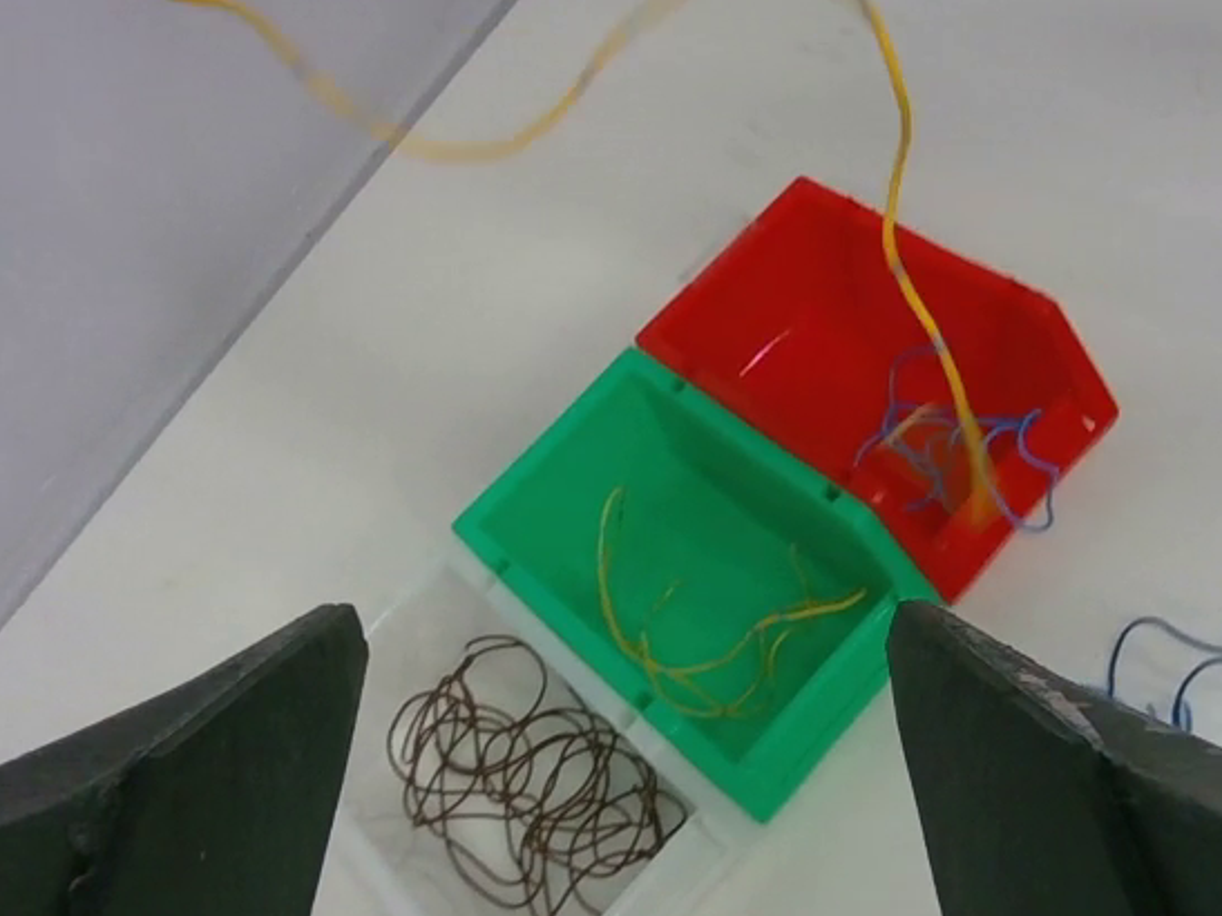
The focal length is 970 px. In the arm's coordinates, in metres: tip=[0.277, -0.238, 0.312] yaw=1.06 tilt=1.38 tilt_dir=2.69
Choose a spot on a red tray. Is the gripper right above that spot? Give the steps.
Red tray: at (789, 329)
Spot straight below the gripper: (847, 864)
Error right in the image ≈ -0.001 m
Error up in the image ≈ 0.270 m
Image right, in the arm's axes = (cos(yaw), sin(yaw)) = (cos(1.06), sin(1.06)) = (0.489, 0.872)
Image up, in the arm's axes = (-sin(yaw), cos(yaw)) = (-0.872, 0.489)
Move = error right · image right + error up · image up = -0.001 · (0.489, 0.872) + 0.270 · (-0.872, 0.489) = (-0.236, 0.131) m
Target = tip + move = (0.277, -0.238) + (-0.236, 0.131) = (0.041, -0.107) m
Length of the move = √((-0.236)² + 0.131²) = 0.270 m
Lined up (within 0.02 m)? 0.270 ≥ 0.02, so no
